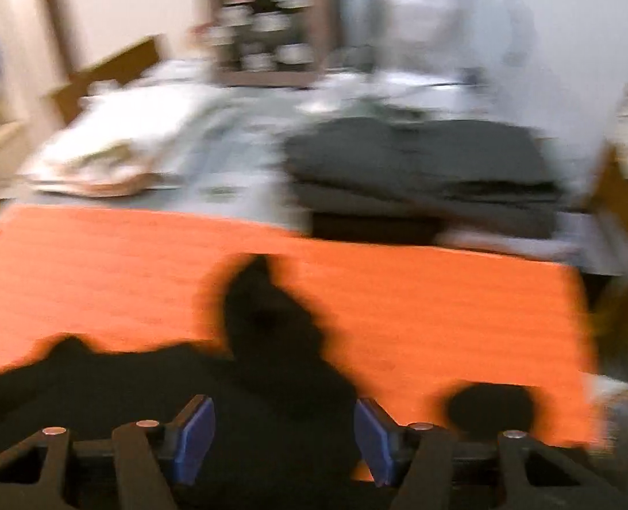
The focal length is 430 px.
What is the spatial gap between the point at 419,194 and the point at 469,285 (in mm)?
109

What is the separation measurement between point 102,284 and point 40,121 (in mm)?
2729

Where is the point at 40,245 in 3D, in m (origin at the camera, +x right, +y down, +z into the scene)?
(-0.381, -0.023, 0.513)

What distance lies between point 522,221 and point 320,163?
0.765ft

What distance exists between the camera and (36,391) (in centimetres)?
32.3

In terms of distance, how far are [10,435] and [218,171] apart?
0.463 meters

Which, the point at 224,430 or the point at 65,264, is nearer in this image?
the point at 224,430

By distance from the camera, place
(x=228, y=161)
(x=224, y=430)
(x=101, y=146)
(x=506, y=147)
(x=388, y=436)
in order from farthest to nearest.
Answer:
(x=228, y=161) > (x=101, y=146) > (x=506, y=147) > (x=224, y=430) > (x=388, y=436)

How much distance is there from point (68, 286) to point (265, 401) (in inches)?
11.75

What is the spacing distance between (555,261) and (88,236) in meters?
0.597

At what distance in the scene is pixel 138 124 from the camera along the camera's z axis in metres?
0.581

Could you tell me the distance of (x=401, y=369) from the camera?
360 mm

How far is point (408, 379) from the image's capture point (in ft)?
1.157

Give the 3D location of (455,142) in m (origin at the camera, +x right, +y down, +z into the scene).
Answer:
(0.166, -0.134, 0.471)

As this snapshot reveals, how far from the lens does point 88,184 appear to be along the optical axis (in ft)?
1.788

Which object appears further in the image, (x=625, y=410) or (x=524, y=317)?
(x=625, y=410)

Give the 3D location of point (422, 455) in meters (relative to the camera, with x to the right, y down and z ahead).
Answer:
(0.023, 0.041, 0.080)

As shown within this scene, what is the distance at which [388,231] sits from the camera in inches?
18.71

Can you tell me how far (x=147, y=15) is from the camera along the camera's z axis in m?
1.040

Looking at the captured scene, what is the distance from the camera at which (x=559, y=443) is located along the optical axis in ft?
0.968

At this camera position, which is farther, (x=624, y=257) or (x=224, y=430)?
(x=624, y=257)

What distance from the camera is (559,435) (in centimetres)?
30.1

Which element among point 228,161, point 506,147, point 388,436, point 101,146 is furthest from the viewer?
point 228,161
